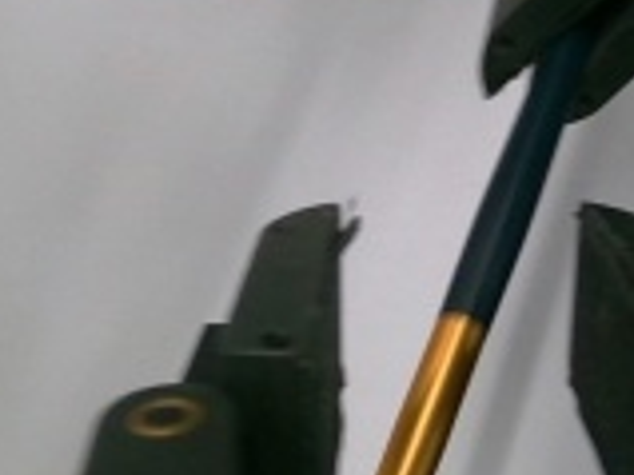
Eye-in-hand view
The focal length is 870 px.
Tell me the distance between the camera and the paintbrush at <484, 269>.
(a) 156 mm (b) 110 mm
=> b
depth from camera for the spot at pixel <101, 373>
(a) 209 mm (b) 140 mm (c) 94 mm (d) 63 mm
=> a
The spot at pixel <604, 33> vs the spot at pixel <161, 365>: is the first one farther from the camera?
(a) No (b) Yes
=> a
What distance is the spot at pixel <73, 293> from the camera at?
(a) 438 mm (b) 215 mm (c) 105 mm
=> b
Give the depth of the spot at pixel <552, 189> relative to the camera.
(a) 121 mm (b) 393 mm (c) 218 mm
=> c
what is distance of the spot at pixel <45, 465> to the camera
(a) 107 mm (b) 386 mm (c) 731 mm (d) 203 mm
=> d
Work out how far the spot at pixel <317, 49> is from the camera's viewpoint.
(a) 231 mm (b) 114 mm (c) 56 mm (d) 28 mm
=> a
